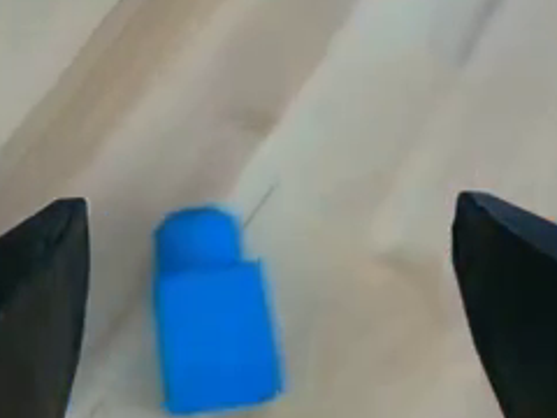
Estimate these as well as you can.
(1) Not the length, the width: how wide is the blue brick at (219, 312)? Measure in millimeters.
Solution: About 34 millimeters across.
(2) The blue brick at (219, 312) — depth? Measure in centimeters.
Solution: 21 centimeters from the camera.
